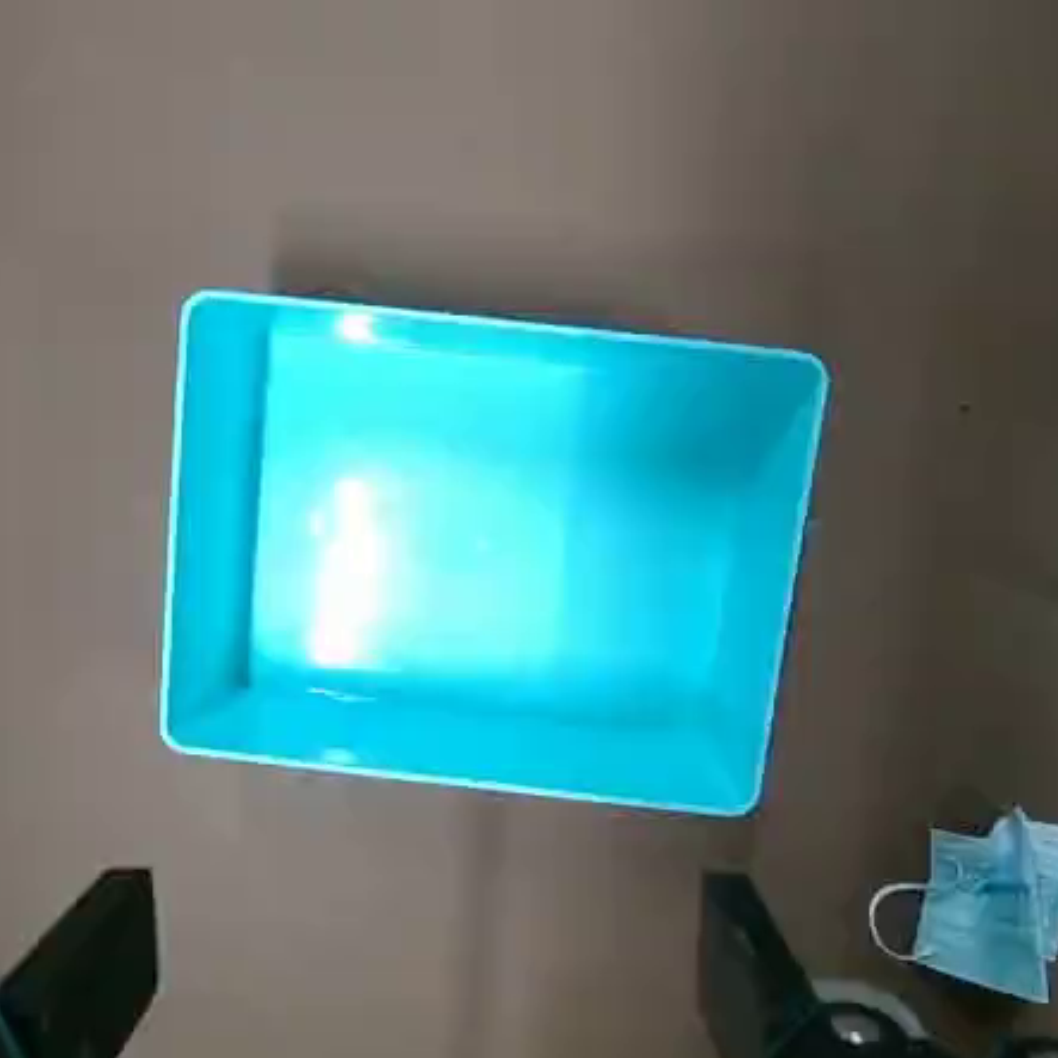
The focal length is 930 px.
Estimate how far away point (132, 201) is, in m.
0.546
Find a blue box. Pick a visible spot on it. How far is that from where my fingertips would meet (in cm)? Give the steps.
Where the fingertips would meet: pixel (432, 887), depth ≈ 15.6 cm
Blue box: pixel (486, 550), depth ≈ 57.3 cm
Forward = object depth - fingertip depth = 57.3 - 15.6 = 41.7 cm
Right of the fingertips ≈ 1.1 cm
Down from the fingertips ≈ -7.3 cm
Distance = √(forward² + right² + down²) = √(41.7² + 1.1² + (-7.3)²) = 42.3 cm
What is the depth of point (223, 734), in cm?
51.9
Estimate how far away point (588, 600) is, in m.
0.577
